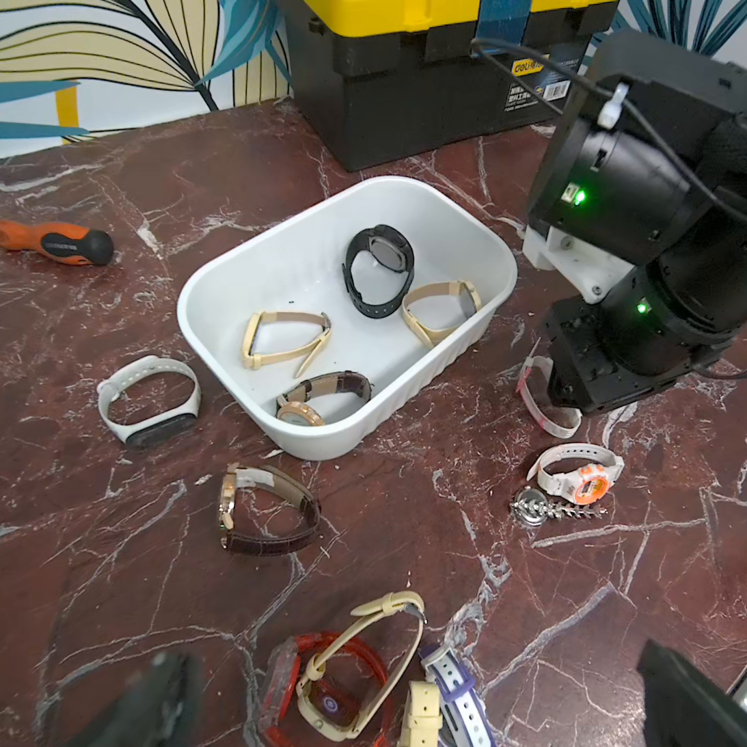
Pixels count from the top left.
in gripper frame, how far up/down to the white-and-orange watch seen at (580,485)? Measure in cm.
down 10.9

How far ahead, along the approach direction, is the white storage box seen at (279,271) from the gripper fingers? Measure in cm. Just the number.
33.2

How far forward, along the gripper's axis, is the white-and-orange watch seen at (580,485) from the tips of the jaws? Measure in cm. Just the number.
21.1

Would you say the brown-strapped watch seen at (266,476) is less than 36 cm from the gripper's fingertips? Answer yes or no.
Yes

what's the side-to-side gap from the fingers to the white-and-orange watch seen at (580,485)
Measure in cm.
right 11.8

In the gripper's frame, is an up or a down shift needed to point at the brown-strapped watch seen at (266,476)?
down

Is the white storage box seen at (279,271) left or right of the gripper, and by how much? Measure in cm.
left 11.6

